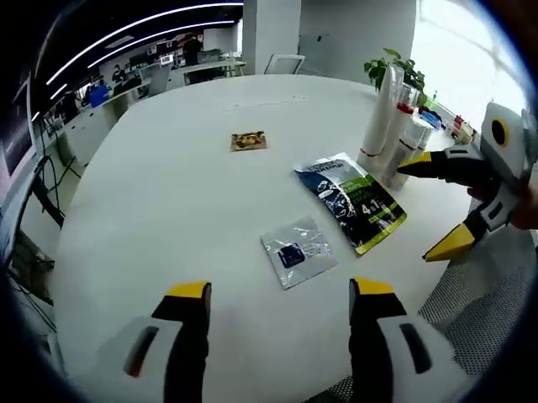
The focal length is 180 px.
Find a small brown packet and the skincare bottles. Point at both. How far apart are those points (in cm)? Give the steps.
Small brown packet: at (247, 141), depth ≈ 31.5 cm
Skincare bottles: at (393, 126), depth ≈ 21.9 cm
Offset in the image plane ≈ 24.3 cm
Depth offset = 31.5 - 21.9 = 9.6 cm
Total distance = sqrt(offset in the image plane^2 + depth offset^2) = sqrt(24.3^2 + 9.6^2) = 26.1 cm
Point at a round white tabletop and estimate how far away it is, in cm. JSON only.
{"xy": [168, 193], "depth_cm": 22.5}
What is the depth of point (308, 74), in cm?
278.8
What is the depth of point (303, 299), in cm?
14.6
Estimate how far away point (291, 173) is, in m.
0.260
